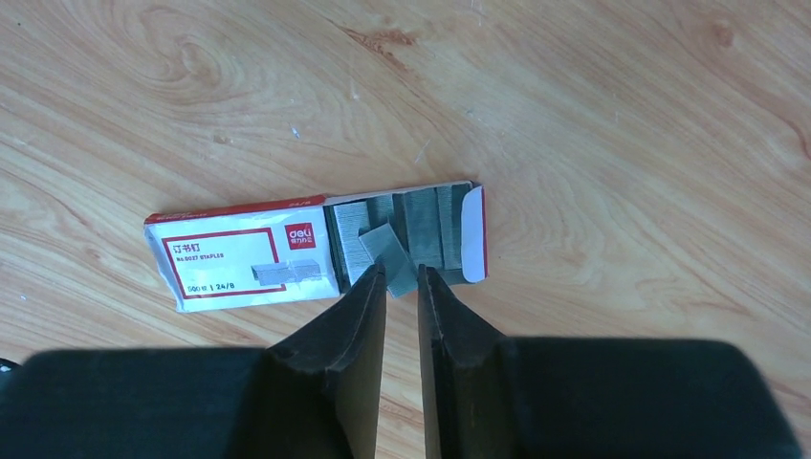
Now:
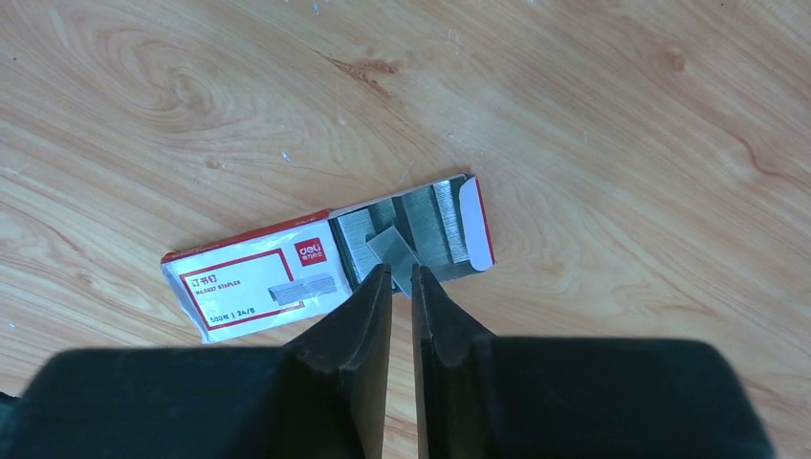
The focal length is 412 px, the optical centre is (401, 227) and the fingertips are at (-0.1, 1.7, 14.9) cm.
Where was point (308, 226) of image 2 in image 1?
[301, 209]
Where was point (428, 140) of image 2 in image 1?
[446, 117]
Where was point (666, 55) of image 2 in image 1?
[712, 28]
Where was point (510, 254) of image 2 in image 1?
[529, 242]
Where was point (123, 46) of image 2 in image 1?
[129, 12]
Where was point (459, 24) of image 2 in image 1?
out of view
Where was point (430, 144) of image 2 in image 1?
[448, 123]
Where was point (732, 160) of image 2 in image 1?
[779, 146]
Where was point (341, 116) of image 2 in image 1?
[354, 90]
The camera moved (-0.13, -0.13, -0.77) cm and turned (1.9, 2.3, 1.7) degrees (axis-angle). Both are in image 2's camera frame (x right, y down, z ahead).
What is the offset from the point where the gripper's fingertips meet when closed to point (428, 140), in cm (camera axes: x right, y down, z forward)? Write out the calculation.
In image 1: (446, 117)
Lens distortion: small
Without the rotation = (446, 117) rotated by (-1.9, -2.3, -1.7) degrees = (426, 131)
Disparity in y = 131 - 140 = -9 px, too small to triangulate
Depth by eye: about 15.5 cm
Right of the camera = (x - centre x) * depth / focal length = (428 - 401) * 15.5 / 412 = 1.0 cm
Down from the camera = (y - centre y) * depth / focal length = (140 - 227) * 15.5 / 412 = -3.3 cm
Offset = (right, down, depth) - fingertips = (1.0, -3.3, 15.5) - (-0.1, 1.7, 14.9) = (1.1, -5.0, 0.6) cm
If I closed now, would that point be between the fingertips? no
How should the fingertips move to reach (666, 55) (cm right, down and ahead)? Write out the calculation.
In image 1: (712, 28)
Lens distortion: small
Without the rotation = (712, 28) rotated by (-1.9, -2.3, -1.7) degrees = (677, 41)
Disparity in y = 41 - 55 = -14 px
Pixels from centre = 41 - 227 = -186 px
Depth = (focal length * move down - pixels from centre * move ahead) / disparity = (412 * (-0.13) - (-186) * (-0.77)) / (-14) = (-53.56 - 143.22) / (-14) = -196.78 / (-14) = 14.1 cm
Right of the camera = (x - centre x) * depth / focal length = (666 - 401) * 14.1 / 412 = 9.1 cm
Down from the camera = (y - centre y) * depth / focal length = (55 - 227) * 14.1 / 412 = -5.9 cm
Offset = (right, down, depth) - fingertips = (9.1, -5.9, 14.1) - (-0.1, 1.7, 14.9) = (9.2, -7.6, -0.8) cm
If I closed now, would that point be between the fingertips? no
